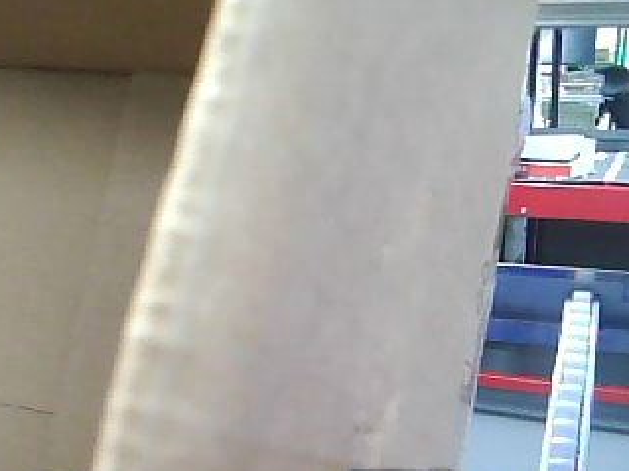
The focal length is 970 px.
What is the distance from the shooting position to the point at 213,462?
71 mm

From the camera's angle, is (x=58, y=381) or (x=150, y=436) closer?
(x=150, y=436)

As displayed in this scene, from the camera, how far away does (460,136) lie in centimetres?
14.7

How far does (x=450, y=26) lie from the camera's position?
0.421 feet

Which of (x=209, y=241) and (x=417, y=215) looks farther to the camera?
(x=417, y=215)

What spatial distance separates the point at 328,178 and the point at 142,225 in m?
0.276

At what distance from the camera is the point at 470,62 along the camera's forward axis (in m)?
0.145

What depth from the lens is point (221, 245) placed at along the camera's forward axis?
0.073 m

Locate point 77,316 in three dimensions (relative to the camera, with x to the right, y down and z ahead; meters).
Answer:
(-0.087, 0.030, 0.355)

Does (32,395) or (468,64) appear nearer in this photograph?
(468,64)

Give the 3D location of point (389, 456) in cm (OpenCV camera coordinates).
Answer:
(1.0, 2.9, 13.1)

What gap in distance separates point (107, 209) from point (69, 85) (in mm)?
55

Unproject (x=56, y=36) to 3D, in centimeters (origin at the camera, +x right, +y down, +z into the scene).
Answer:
(-9.1, -7.0, 34.3)

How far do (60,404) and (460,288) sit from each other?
21.2 centimetres

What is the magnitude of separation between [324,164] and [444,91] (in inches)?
1.90

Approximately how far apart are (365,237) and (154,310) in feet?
0.118

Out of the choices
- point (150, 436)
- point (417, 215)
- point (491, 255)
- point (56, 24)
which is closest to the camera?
point (150, 436)

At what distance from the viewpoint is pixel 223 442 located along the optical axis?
0.073 metres

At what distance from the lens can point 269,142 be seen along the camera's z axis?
7.8 centimetres

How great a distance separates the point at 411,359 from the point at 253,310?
6.6cm

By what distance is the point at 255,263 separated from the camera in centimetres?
7.6

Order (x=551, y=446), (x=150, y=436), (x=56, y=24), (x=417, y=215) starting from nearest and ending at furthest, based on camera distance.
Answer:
(x=150, y=436), (x=417, y=215), (x=56, y=24), (x=551, y=446)

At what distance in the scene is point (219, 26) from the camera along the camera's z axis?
0.078 meters
